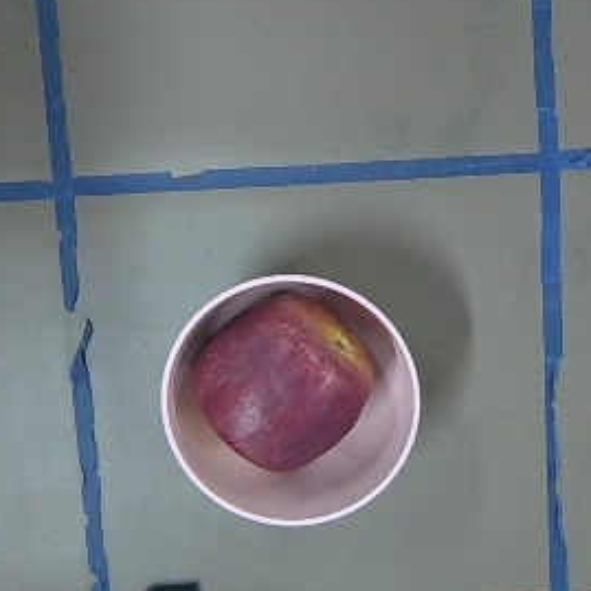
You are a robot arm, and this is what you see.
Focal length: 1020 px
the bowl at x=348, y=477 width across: 12.3 cm
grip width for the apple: 7.9 cm
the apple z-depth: 48.3 cm
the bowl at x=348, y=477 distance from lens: 51.3 cm
